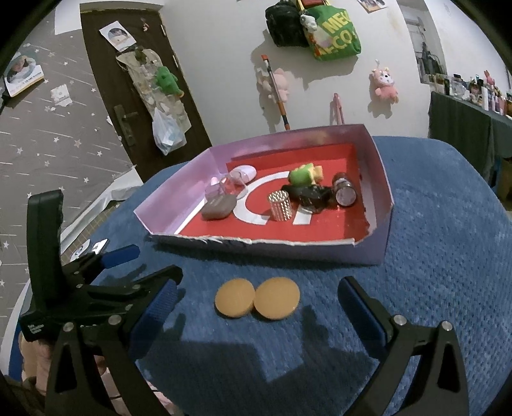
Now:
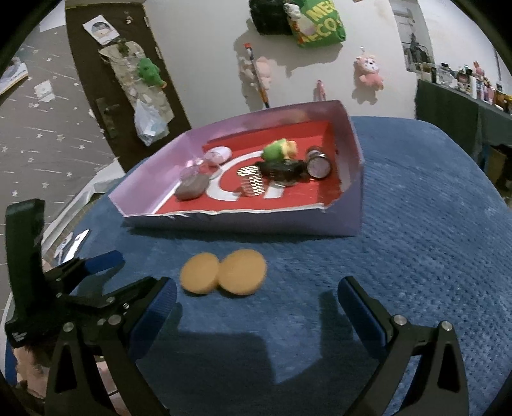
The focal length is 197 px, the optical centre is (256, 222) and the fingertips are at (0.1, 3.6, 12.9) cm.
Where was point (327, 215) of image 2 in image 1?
[357, 249]
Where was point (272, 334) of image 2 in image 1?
[303, 355]
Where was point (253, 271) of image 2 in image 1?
[287, 298]
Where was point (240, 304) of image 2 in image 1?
[272, 326]
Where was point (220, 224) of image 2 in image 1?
[251, 250]
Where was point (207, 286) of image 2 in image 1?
[242, 311]
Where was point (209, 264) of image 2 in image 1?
[244, 290]
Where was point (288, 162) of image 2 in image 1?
[315, 188]
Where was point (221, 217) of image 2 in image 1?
[256, 245]
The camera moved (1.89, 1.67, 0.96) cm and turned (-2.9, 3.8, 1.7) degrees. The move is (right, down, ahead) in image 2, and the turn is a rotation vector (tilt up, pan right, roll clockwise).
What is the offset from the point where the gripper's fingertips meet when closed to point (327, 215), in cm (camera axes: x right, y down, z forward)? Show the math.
In image 1: (357, 249)
Lens distortion: too large to triangulate
Depth by eye ≈ 13.6 cm
Right of the camera ≈ 5.1 cm
Down from the camera ≈ -0.5 cm
From the fingertips = (right, down, depth) - fingertips = (5.1, -0.5, 13.6) - (0.1, 3.6, 12.9) = (5.0, -4.1, 0.7) cm
Would the fingertips close on that exact spot? no
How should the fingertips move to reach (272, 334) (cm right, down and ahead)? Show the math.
In image 1: (303, 355)
Lens distortion: too large to triangulate
Depth by eye ≈ 11.5 cm
Right of the camera ≈ 1.1 cm
Down from the camera ≈ 7.5 cm
From the fingertips = (right, down, depth) - fingertips = (1.1, 7.5, 11.5) - (0.1, 3.6, 12.9) = (1.0, 3.9, -1.4) cm
Would the fingertips close on that exact spot? no
